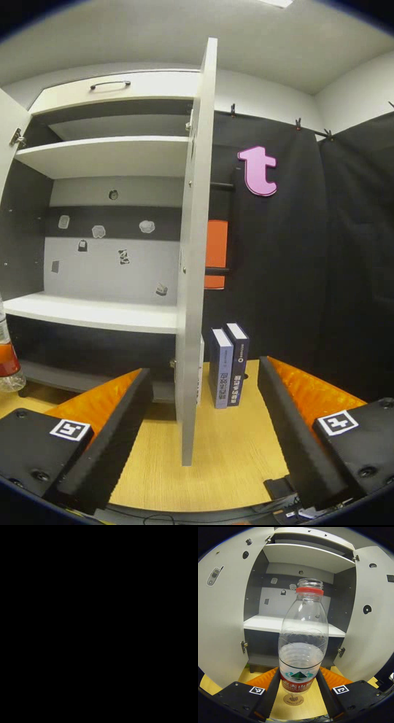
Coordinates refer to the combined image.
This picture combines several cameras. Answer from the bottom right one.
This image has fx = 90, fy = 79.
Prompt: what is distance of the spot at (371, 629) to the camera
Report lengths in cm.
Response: 21.8cm

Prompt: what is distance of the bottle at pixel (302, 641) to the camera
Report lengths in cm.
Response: 8.6cm

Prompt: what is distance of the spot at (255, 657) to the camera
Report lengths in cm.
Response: 35.9cm

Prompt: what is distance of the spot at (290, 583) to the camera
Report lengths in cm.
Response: 52.7cm

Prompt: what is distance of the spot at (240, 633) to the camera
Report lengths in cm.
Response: 27.7cm

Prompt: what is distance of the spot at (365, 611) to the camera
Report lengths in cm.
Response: 25.3cm

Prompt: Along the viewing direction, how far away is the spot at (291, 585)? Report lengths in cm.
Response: 53.2cm

